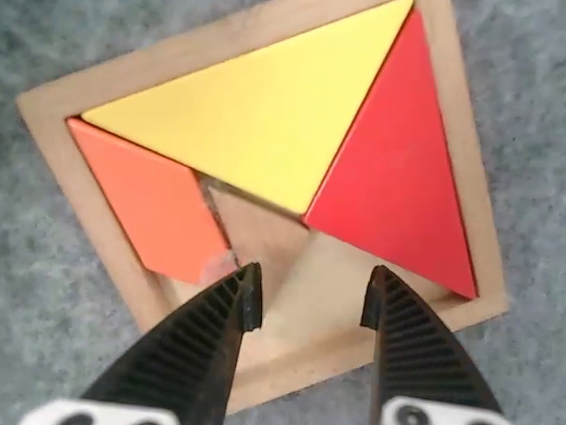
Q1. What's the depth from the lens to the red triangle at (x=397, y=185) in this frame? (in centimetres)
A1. Approximately 13.8 centimetres.

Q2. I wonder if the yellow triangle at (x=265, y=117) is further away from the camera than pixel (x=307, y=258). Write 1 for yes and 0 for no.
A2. 0

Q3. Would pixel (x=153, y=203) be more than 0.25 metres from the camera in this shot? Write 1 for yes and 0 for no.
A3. 0

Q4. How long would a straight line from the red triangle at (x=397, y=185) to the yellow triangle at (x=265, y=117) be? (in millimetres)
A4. Approximately 48 millimetres.

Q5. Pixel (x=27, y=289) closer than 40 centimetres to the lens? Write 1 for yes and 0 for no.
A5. 1

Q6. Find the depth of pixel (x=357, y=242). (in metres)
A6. I'd estimate 0.142 metres.

